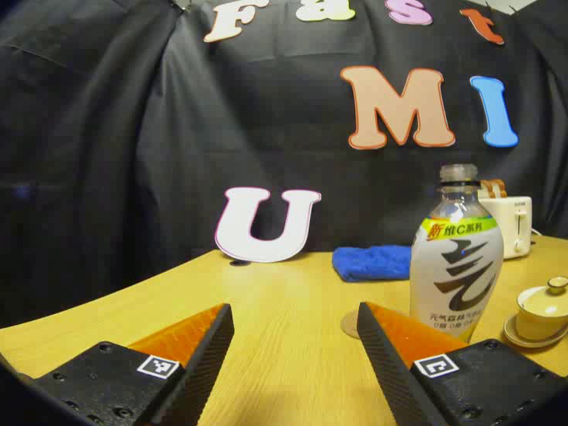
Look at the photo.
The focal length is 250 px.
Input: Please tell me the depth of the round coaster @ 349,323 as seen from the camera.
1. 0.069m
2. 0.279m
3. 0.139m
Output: 2. 0.279m
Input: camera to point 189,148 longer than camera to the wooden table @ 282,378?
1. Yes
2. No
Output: 1. Yes
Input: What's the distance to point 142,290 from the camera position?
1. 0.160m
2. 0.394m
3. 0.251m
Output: 2. 0.394m
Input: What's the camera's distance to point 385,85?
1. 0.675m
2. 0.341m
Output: 1. 0.675m
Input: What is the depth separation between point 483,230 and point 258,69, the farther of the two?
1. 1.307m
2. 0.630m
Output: 2. 0.630m
